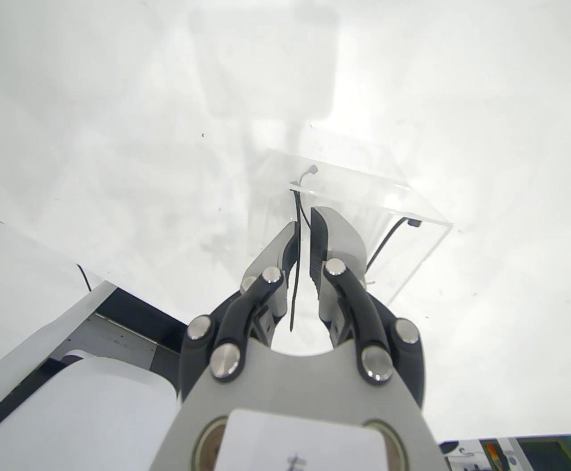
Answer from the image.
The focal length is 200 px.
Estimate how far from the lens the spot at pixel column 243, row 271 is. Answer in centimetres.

Its depth is about 17.5 cm.

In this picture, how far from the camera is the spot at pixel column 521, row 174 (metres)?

The spot at pixel column 521, row 174 sits about 0.117 m away.

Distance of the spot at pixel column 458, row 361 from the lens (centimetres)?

Depth: 23.7 cm.

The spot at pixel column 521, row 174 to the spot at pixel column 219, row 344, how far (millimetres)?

Around 178 mm.

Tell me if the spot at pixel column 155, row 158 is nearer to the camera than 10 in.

yes

